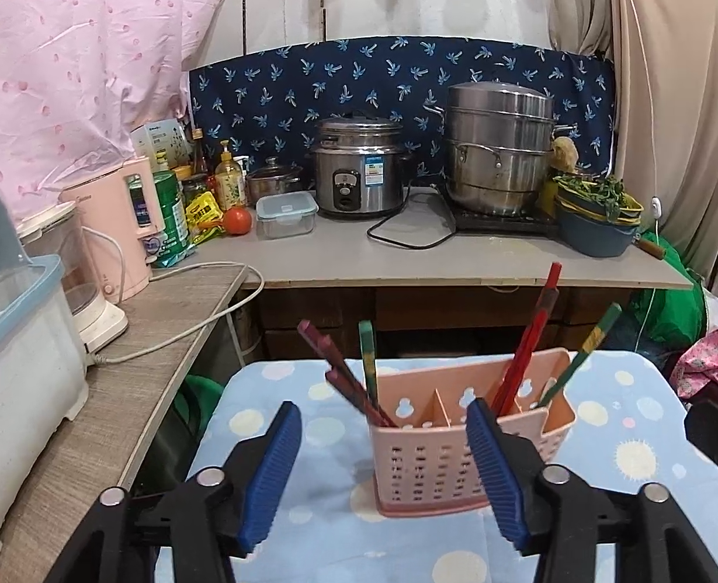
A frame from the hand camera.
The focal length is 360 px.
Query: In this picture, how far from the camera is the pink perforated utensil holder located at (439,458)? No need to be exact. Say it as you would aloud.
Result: Twenty-six centimetres
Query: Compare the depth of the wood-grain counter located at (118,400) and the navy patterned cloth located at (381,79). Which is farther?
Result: The navy patterned cloth
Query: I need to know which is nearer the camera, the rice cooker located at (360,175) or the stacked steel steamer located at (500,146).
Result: The stacked steel steamer
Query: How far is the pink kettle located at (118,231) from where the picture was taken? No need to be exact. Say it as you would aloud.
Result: Fifty-five centimetres
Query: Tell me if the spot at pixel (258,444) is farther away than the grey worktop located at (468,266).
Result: No
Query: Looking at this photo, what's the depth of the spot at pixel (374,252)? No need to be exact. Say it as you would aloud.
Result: Seventy-seven centimetres
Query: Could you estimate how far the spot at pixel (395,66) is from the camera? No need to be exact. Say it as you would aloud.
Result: Ninety-six centimetres
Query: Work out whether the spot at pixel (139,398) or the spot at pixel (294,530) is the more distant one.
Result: The spot at pixel (139,398)
